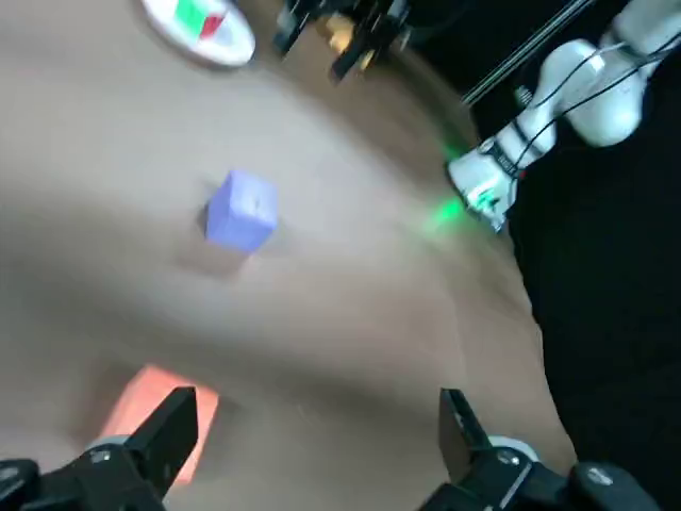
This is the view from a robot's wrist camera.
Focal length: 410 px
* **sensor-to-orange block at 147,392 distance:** 0.299 meters.
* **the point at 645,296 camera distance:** 0.785 meters.
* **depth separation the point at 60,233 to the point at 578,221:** 0.594 meters.
